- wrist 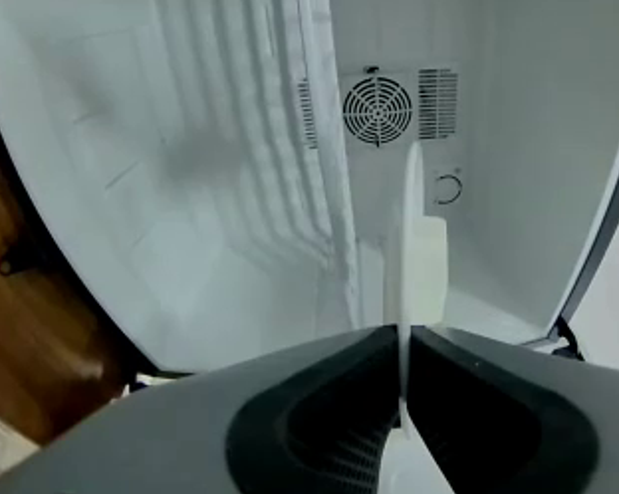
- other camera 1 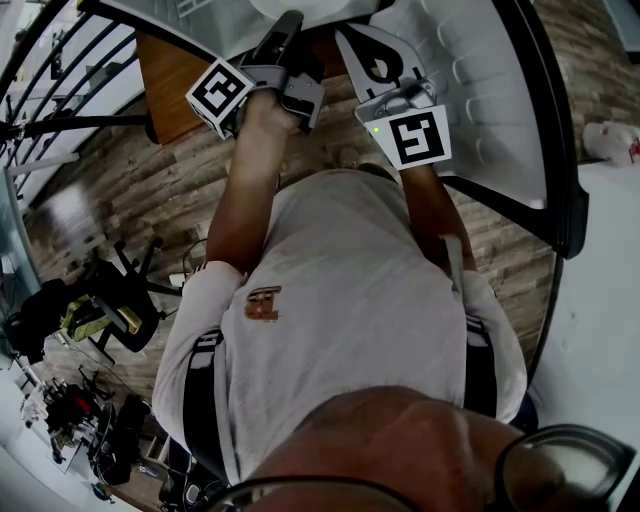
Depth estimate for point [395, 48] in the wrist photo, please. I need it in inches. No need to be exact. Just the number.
11
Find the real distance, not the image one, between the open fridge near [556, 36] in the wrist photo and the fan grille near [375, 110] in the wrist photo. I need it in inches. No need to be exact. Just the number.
9
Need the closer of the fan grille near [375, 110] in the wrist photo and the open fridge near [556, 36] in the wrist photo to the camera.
open fridge
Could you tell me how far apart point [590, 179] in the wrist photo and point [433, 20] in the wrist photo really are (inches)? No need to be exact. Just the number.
10
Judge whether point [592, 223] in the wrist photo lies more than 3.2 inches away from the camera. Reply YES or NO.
YES
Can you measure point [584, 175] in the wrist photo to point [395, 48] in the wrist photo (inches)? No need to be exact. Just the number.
10
